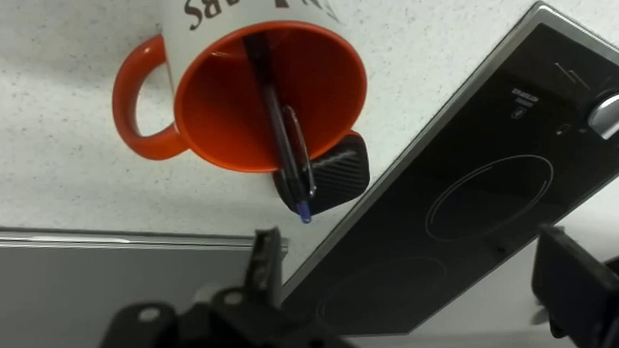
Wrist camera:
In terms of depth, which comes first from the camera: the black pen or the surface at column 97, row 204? black pen
